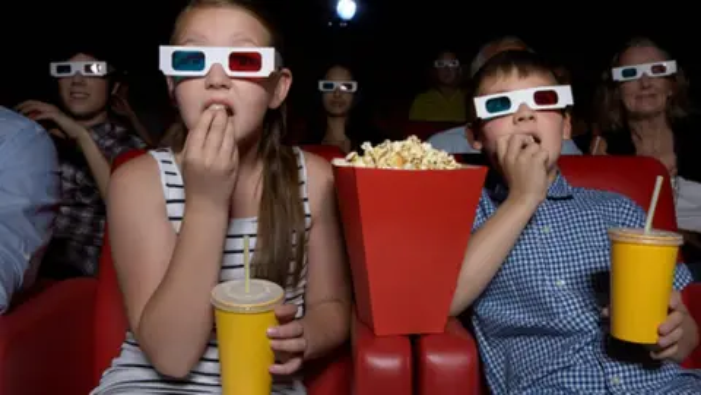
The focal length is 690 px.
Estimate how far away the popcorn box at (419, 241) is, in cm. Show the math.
Opposite edges: (407, 169), (407, 334)
Actual size: about 27.2 cm
Size in the image = 334 - 169 = 165 px
Distance = focal length * actual size / size in the image = 690 * 27.2 / 165 = 113.7 cm
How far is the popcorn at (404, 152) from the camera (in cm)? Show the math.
Opposite edges: (331, 162), (460, 163)
Actual size: about 21.8 cm
Size in the image = sqrt((460 - 331)^2 + (163 - 162)^2) = 129 px
Distance = focal length * actual size / size in the image = 690 * 21.8 / 129 = 116.6 cm
